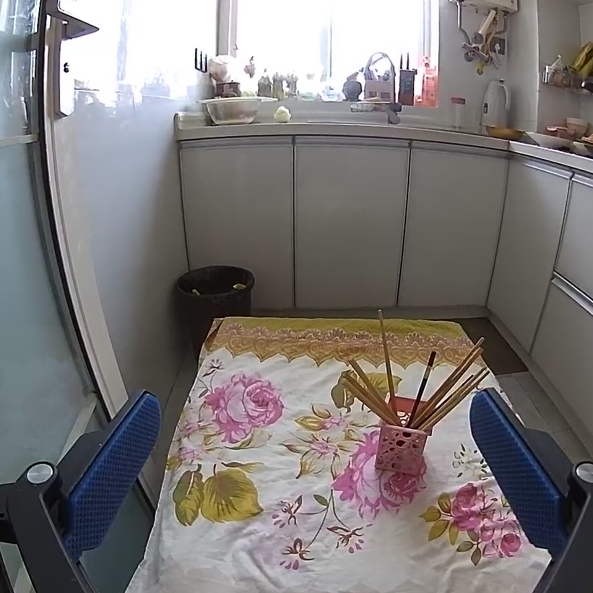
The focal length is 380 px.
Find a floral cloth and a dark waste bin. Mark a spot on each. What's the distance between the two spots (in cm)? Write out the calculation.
Floral cloth: at (298, 560), depth ~ 39.5 cm
Dark waste bin: at (216, 300), depth ~ 110.0 cm
Gap across the image ~ 41.4 cm
Depth gap = 110.0 - 39.5 = 70.5 cm
Distance = sqrt(gap across the image**2 + depth gap**2) = sqrt(41.4**2 + 70.5**2) = 81.8 cm
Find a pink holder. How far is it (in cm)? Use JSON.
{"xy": [402, 445], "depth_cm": 51.1}
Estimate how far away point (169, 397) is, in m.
1.098
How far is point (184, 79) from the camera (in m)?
1.193
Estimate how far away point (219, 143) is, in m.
1.202
